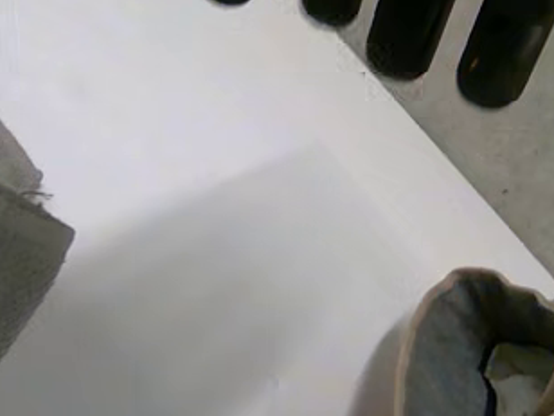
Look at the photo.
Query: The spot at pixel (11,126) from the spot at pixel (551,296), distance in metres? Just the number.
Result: 0.465
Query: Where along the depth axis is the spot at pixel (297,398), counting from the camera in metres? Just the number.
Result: 0.333
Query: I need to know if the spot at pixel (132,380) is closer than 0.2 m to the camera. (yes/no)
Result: no
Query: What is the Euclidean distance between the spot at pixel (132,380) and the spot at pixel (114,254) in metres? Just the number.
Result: 0.059
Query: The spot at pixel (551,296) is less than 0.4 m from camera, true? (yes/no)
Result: no
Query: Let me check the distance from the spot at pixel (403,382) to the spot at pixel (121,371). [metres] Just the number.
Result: 0.113
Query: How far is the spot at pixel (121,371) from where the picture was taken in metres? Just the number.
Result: 0.280
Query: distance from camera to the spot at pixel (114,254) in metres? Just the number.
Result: 0.314
